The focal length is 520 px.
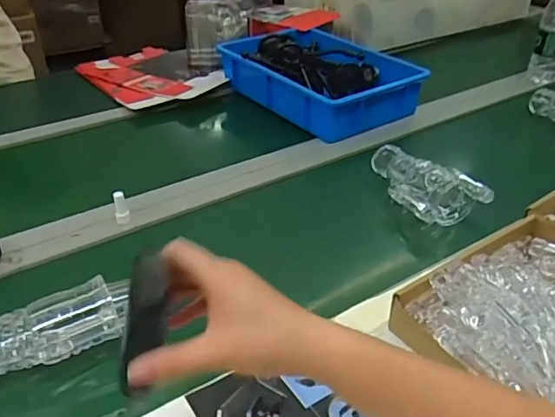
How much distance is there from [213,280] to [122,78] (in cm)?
101.1

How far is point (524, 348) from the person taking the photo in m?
0.488

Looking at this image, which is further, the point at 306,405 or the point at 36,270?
the point at 36,270

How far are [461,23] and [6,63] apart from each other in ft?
4.216

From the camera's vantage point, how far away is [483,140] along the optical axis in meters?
1.308

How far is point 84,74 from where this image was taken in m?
1.244

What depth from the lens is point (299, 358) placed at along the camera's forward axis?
32.9 cm

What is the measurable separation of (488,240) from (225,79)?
75.6cm

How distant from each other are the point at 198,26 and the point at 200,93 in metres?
0.224

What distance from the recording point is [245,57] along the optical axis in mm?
1121

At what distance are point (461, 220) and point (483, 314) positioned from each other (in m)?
0.306

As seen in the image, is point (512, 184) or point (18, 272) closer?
point (18, 272)

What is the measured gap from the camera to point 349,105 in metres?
0.970

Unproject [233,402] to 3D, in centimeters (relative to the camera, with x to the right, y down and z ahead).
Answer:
(-4.4, 19.4, 51.9)

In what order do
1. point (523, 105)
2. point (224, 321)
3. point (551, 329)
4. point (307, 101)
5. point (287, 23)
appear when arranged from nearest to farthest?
point (224, 321)
point (551, 329)
point (307, 101)
point (523, 105)
point (287, 23)

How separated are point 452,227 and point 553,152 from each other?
49.4 centimetres

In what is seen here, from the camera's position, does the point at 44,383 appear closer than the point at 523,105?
Yes

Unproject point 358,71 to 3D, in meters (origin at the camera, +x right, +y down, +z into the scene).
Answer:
(0.164, -0.279, 1.053)

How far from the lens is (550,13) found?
1.246 metres

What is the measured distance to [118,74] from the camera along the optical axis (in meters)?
1.252

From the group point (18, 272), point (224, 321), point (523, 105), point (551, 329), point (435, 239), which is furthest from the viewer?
point (523, 105)

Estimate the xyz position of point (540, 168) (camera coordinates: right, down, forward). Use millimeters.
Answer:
(595, -90, 1173)

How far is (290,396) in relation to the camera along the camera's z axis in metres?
0.525
